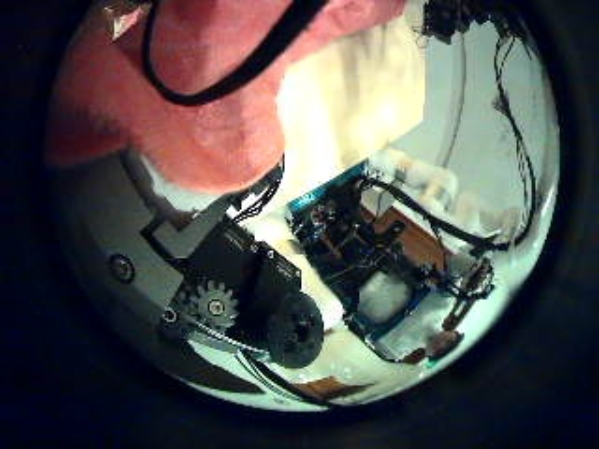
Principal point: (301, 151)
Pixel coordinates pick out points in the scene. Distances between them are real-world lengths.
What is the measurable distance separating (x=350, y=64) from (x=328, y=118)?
135 millimetres

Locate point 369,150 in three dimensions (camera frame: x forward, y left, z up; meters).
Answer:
(0.425, -0.216, 0.003)

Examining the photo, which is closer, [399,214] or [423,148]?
[423,148]

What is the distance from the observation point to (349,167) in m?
0.41

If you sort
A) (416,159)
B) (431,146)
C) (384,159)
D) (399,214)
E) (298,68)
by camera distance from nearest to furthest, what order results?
(298,68) < (416,159) < (384,159) < (431,146) < (399,214)

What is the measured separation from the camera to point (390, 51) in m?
0.31

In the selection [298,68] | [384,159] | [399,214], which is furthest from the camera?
[399,214]

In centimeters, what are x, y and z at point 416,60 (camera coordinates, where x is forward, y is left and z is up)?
(38.8, -45.0, 35.7)

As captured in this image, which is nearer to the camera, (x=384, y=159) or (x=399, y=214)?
(x=384, y=159)

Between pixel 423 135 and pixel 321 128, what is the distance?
3.871ft

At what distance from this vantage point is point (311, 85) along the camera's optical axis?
25.4 centimetres

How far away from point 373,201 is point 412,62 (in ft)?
3.96

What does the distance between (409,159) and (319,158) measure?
313mm

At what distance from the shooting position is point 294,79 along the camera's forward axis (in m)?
0.23

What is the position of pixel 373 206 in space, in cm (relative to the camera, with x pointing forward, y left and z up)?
(127.2, -71.8, -55.3)

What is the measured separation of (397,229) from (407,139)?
115.4cm

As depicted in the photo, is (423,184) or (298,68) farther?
(423,184)

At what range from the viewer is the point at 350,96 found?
0.31 meters

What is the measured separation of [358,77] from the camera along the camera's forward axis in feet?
0.97

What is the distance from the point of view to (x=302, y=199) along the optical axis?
0.43m

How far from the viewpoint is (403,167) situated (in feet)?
1.29

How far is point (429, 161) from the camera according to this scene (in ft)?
3.21

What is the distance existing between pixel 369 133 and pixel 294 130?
244 millimetres
